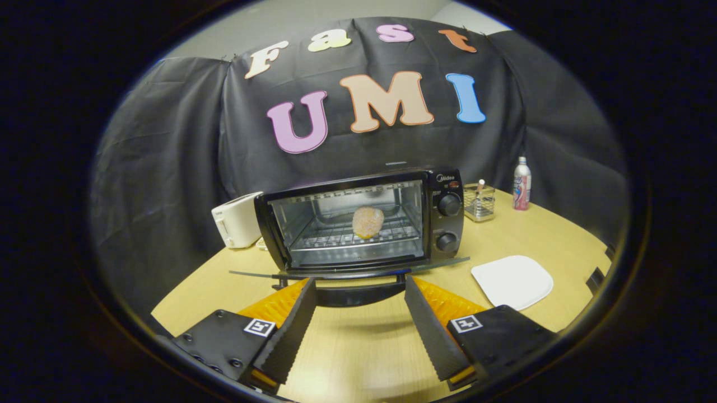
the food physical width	0.055 m.
